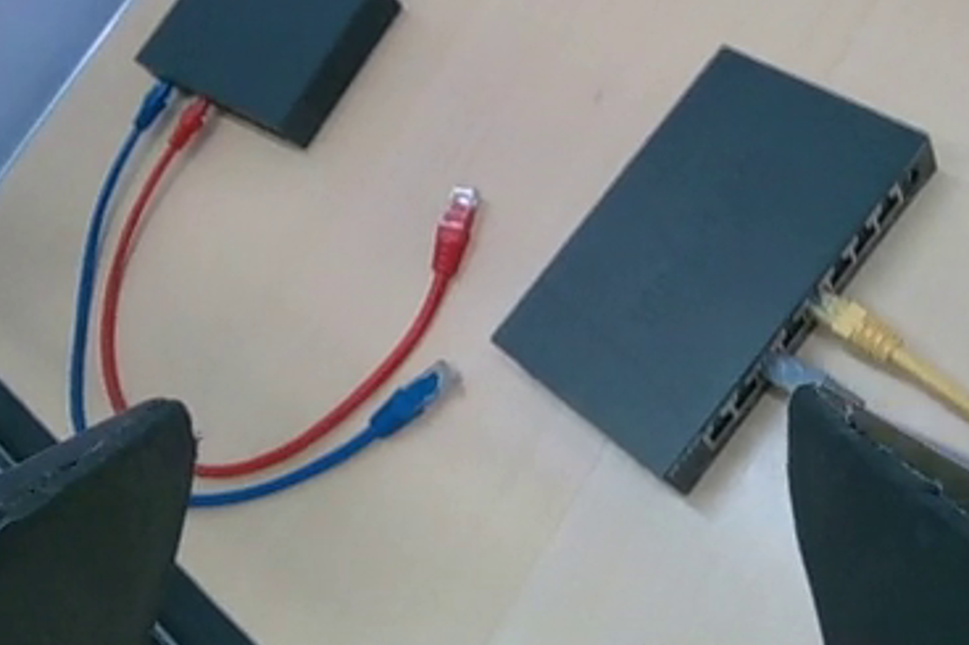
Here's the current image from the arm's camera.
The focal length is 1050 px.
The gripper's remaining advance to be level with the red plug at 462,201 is 10.3 inches.
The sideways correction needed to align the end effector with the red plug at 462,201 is 0.9 inches left.
